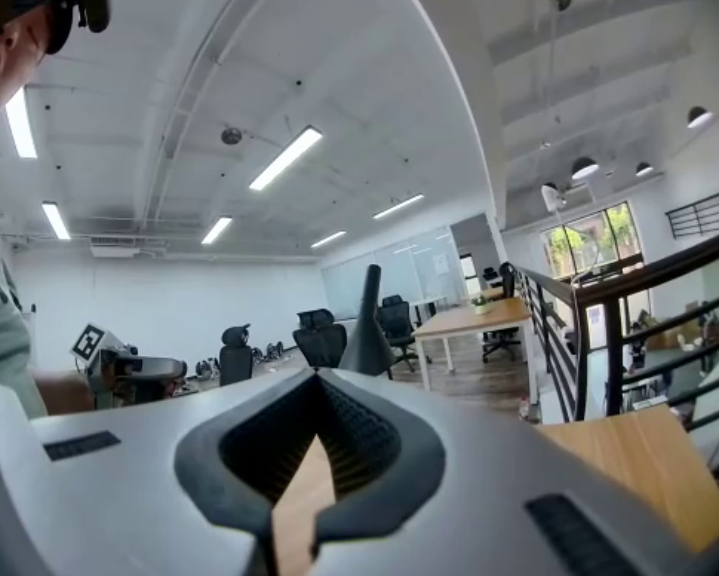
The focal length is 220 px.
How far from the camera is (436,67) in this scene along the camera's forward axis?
206.4 centimetres

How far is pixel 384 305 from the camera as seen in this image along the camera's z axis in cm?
392.3

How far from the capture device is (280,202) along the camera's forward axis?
4.691m

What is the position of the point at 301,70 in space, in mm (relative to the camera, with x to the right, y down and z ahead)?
(-544, -2389, 1738)

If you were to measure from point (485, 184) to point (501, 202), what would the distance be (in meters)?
1.483

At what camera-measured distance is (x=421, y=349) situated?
2.047 meters

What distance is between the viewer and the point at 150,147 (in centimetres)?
167.3

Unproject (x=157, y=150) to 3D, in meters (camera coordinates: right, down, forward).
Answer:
(-2.482, -1.697, 1.775)

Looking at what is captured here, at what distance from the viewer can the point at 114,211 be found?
244.3 cm

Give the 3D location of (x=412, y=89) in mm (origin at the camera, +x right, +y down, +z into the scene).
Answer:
(857, -2696, 2427)

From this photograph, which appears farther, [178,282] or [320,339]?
[178,282]

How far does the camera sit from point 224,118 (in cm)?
197.9

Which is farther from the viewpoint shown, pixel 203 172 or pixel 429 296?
pixel 429 296

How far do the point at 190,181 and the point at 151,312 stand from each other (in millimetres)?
3016

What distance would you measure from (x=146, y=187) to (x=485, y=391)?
5185mm

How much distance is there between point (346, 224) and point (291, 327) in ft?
11.114

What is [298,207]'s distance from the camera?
16.901 ft

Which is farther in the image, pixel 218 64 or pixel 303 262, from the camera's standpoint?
pixel 303 262

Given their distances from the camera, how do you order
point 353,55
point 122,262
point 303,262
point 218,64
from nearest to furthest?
point 218,64
point 353,55
point 122,262
point 303,262

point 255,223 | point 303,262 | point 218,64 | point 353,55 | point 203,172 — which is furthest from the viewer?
point 303,262

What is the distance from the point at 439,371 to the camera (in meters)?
2.883

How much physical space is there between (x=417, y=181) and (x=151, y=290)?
22.731 feet

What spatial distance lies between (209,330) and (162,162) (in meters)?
3.825
